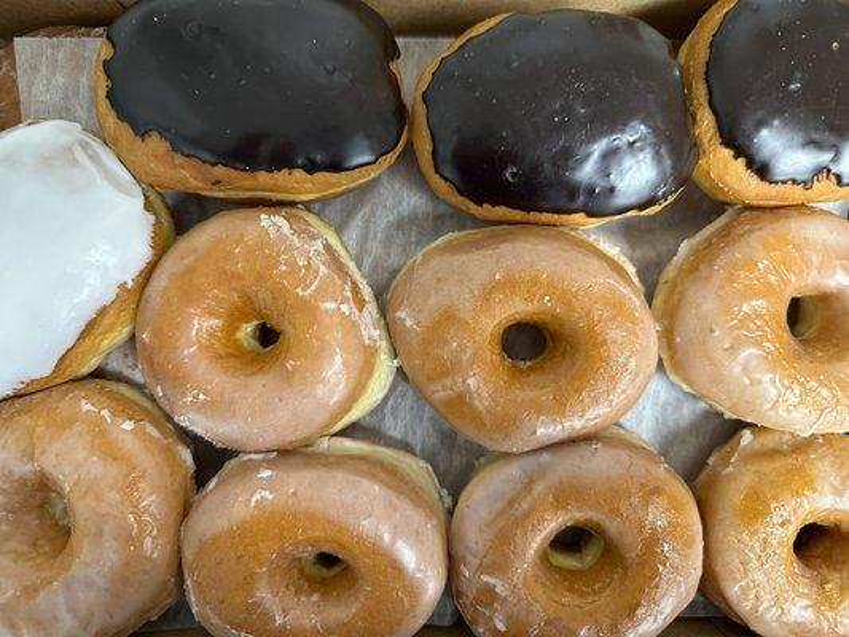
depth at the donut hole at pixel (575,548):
0.46 m
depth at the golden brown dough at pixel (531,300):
0.42 m
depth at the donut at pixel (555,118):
0.41 m
